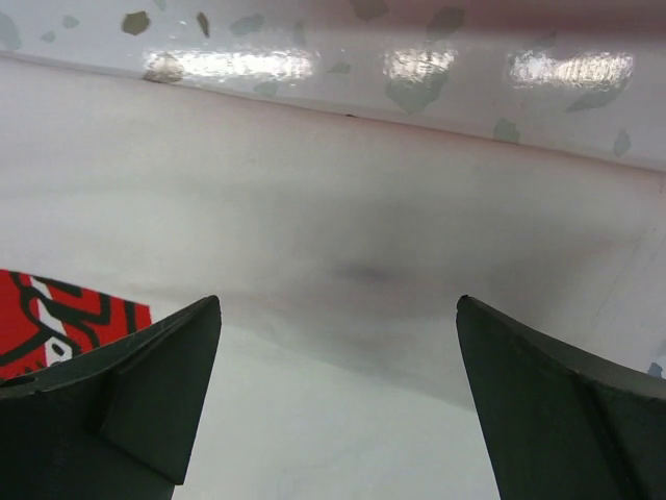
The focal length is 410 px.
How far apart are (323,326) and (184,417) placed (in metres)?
0.089

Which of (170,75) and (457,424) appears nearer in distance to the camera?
(170,75)

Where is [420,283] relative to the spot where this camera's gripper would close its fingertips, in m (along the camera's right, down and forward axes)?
(0.035, -0.006, 0.026)

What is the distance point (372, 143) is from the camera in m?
0.160

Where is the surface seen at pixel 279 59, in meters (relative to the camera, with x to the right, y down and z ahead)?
(-0.024, -0.076, 0.158)

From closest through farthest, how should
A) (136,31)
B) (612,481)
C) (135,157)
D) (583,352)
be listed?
(612,481)
(583,352)
(136,31)
(135,157)

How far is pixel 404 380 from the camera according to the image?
0.640 ft

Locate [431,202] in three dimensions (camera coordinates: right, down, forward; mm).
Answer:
(36, -21, 162)

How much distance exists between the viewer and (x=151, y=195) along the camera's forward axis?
0.195m

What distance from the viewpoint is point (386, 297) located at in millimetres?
182

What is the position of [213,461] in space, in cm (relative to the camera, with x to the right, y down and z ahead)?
(-8.0, 12.8, 25.3)

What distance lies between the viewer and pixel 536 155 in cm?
14.7

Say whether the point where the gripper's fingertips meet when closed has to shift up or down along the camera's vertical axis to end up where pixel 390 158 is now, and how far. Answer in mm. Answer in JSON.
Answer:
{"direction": "up", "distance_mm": 56}

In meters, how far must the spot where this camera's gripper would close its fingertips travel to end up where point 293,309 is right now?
0.053

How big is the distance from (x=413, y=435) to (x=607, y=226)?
0.431 feet

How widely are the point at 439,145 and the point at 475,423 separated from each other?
0.130 m

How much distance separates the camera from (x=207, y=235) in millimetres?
195

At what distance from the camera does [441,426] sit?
7.83 inches

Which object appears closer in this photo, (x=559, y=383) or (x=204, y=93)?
(x=559, y=383)

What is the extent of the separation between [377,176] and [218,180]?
7.2 cm

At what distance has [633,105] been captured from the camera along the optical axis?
0.134 m

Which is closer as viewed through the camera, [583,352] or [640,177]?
[583,352]

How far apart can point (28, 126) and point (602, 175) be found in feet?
0.841

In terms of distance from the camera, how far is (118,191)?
0.655 ft

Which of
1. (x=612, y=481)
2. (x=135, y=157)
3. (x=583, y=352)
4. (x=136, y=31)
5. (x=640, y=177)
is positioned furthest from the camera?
(x=135, y=157)

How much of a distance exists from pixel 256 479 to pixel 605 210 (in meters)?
0.236

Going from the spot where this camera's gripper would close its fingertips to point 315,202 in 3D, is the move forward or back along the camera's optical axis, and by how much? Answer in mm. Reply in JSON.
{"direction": "forward", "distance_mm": 26}
